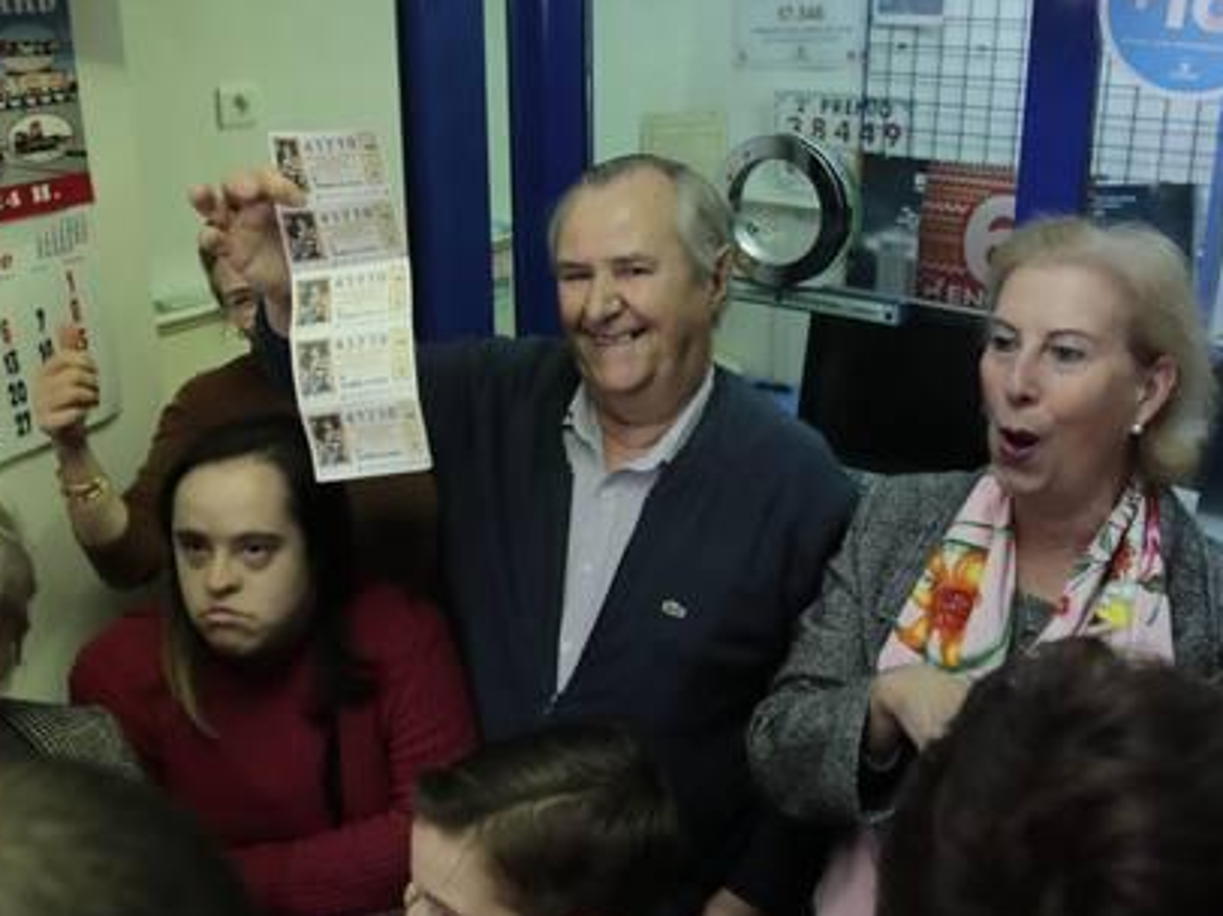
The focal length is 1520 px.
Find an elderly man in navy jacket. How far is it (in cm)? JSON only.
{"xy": [616, 507], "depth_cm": 133.5}
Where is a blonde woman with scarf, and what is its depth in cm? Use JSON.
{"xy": [1004, 598], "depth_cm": 116.5}
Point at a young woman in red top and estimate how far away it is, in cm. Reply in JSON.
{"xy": [296, 760], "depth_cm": 131.1}
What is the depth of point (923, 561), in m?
1.209
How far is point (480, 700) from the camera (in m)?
1.368
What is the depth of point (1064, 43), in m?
1.395
